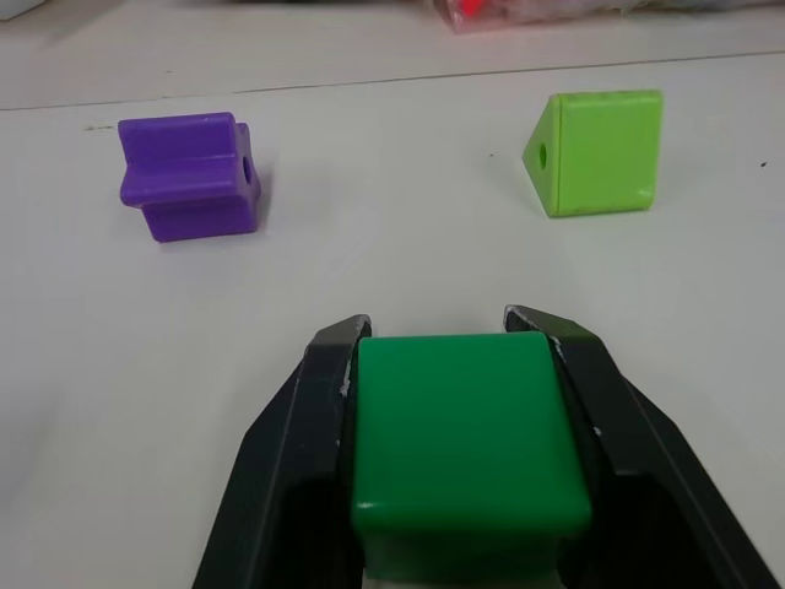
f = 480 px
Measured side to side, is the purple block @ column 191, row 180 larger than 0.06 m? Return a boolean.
false

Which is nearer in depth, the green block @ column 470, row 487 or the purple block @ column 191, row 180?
the green block

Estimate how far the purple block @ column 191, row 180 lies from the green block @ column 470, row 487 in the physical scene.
around 11.0 cm

